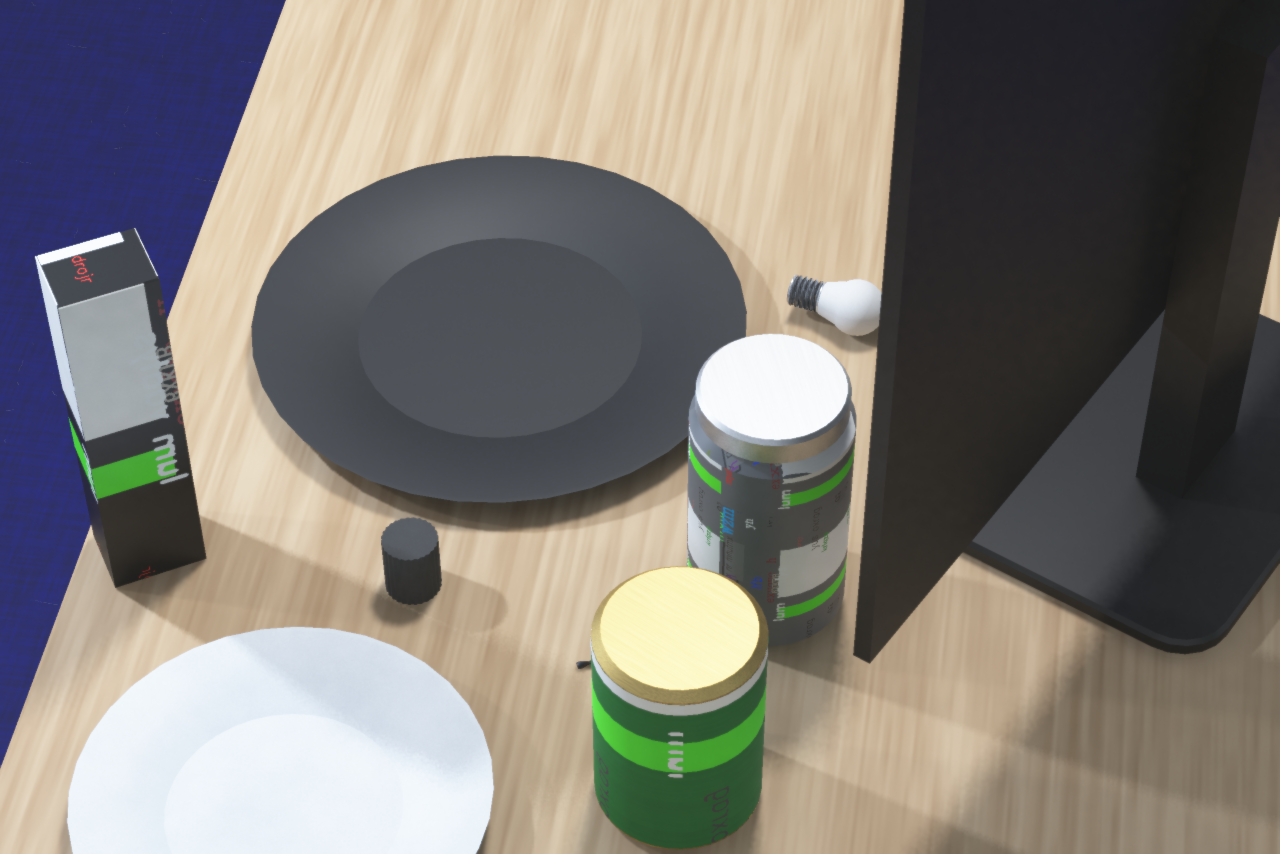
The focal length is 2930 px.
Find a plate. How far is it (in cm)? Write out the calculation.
Location: (495, 327)
Opposite edges: (252, 350), (745, 307)
Apparent size = sqrt((745 - 252)^2 + (350 - 307)^2) = 495 px
True size: about 24.9 cm
Depth = focal length * true size / apparent size = 2930 * 24.9 / 495 = 147.4 cm
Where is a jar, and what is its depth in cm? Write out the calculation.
Location: (773, 478)
Opposite edges: (688, 484), (850, 494)
Apparent size = sqrt((850 - 688)^2 + (494 - 484)^2) = 162 px
True size: about 7.1 cm
Depth = focal length * true size / apparent size = 2930 * 7.1 / 162 = 128.4 cm
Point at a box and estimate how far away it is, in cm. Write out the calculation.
Location: (123, 404)
Opposite edges: (69, 419), (178, 396)
Apparent size = sqrt((178 - 69)^2 + (419 - 396)^2) = 111 px
True size: about 5.0 cm
Depth = focal length * true size / apparent size = 2930 * 5.0 / 111 = 132.0 cm
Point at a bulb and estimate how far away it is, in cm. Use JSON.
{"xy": [839, 302], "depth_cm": 147.5}
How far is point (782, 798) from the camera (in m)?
1.292
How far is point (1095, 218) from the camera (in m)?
1.192
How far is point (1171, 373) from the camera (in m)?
1.352
